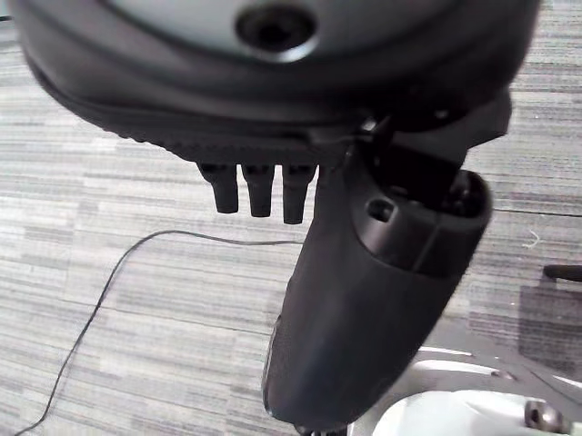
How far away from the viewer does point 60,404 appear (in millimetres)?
681

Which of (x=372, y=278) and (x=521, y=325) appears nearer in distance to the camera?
(x=372, y=278)

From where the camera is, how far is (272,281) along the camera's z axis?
0.62 metres

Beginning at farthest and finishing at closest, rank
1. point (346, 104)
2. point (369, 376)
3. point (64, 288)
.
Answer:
1. point (64, 288)
2. point (369, 376)
3. point (346, 104)

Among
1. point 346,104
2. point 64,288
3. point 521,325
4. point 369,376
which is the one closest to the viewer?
point 346,104

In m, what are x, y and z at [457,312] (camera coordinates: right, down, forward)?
(0.330, 0.169, 0.536)

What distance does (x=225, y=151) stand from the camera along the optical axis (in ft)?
0.24

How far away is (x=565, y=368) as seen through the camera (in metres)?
0.49

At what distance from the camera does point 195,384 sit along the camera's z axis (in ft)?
2.05

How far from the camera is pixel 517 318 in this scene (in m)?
0.52

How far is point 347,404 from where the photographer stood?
3.69 inches

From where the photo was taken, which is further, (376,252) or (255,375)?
(255,375)

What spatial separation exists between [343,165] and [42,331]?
0.97 m

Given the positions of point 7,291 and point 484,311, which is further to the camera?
point 7,291

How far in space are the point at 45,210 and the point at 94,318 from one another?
0.34 meters

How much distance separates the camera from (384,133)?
0.06m

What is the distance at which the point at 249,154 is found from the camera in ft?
0.24

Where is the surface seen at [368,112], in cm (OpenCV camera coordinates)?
(1.6, -2.3, 5.5)

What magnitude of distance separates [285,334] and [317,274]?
33mm

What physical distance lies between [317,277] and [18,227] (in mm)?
1030

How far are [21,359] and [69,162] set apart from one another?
54.6 centimetres

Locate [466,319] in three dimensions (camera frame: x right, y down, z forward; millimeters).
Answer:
(345, 180, 531)

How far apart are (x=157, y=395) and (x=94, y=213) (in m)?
0.49
